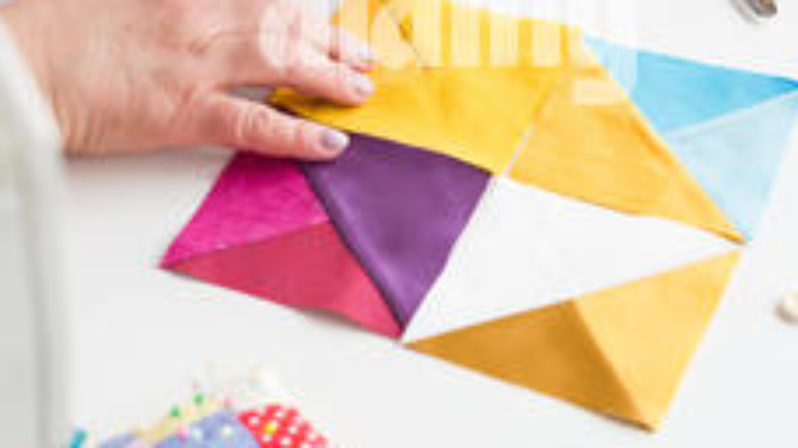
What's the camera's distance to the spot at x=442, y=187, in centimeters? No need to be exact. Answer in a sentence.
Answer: The estimated depth of the spot at x=442, y=187 from the camera is 127 cm.
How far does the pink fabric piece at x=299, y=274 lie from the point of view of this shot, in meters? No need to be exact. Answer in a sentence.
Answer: The camera is separated from the pink fabric piece at x=299, y=274 by 1.22 m.
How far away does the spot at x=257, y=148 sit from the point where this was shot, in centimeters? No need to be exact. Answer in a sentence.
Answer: From where the picture was taken, the spot at x=257, y=148 is about 127 cm away.
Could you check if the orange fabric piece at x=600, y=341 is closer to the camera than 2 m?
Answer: Yes
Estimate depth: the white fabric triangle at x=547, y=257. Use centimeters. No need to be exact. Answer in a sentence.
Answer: The white fabric triangle at x=547, y=257 has a depth from the camera of 123 cm.
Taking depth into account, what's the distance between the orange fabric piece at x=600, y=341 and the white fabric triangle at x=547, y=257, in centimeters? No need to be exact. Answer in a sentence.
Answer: The 3D distance between the orange fabric piece at x=600, y=341 and the white fabric triangle at x=547, y=257 comes to 6 cm.
